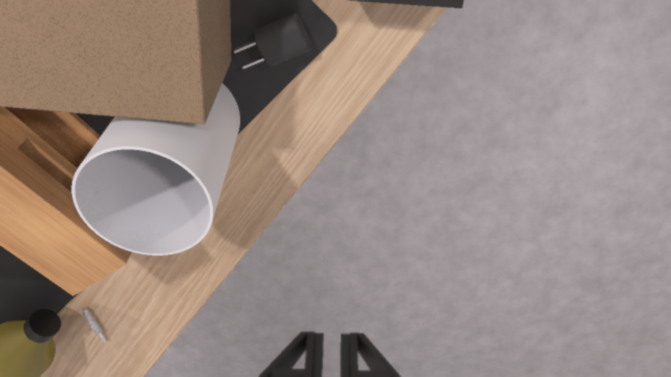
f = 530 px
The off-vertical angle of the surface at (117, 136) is 0 degrees.
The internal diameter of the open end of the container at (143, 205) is 0.081 metres.
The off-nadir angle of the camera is 36 degrees.
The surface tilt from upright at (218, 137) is 0 degrees.
